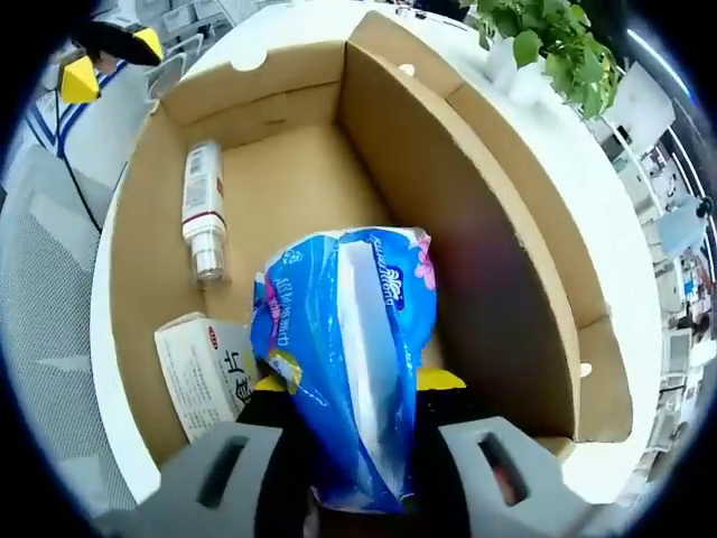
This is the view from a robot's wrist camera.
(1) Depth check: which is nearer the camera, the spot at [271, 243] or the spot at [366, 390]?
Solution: the spot at [366, 390]
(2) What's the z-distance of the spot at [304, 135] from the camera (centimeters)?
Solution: ~18.9 centimetres
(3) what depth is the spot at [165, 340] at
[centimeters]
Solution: ~6.9 centimetres
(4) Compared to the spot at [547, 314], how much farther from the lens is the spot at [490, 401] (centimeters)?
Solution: ~4.0 centimetres
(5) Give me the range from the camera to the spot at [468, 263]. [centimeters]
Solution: ~10.7 centimetres
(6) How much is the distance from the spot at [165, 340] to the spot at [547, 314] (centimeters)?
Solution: ~15.2 centimetres
